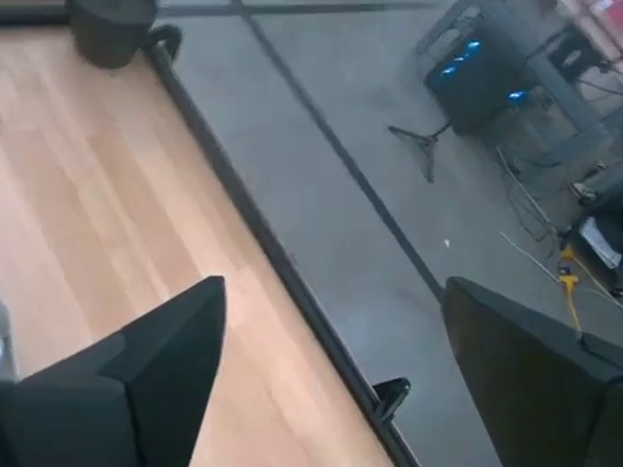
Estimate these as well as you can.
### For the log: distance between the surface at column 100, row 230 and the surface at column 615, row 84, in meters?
about 3.306 m

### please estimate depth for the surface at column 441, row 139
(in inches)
about 103.1 in

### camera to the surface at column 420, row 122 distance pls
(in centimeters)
about 258.4 cm

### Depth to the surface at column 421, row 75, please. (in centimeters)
about 284.9 cm

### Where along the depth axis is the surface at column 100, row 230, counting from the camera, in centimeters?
about 49.8 cm

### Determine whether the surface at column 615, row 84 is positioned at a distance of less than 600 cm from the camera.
yes

